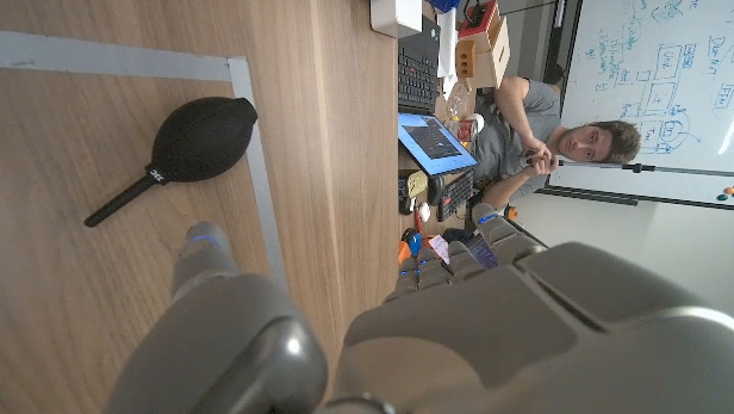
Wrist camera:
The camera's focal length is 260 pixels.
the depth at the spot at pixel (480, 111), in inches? 51.6 in
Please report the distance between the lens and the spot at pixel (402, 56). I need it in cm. 64.4 cm
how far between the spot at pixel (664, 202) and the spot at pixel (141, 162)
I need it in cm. 202.6 cm
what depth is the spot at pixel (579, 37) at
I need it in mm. 1393 mm
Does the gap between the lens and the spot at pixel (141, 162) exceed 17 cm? yes
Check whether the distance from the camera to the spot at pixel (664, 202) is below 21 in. no
